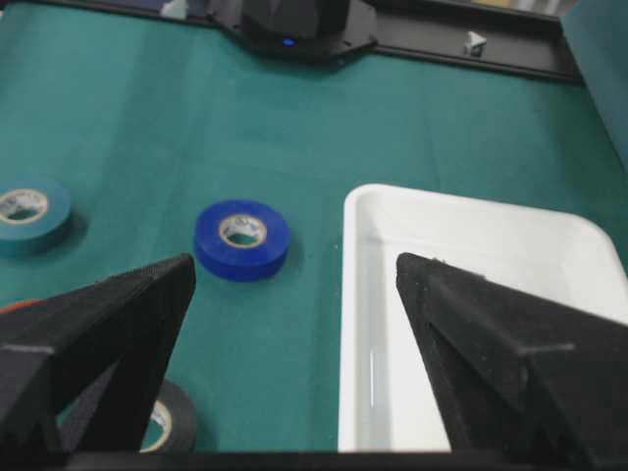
Could you work out the distance between the white case at (471,221) and pixel (482,444)? [inches] Tell me briefly.

roughly 16.7 inches

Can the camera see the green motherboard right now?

No

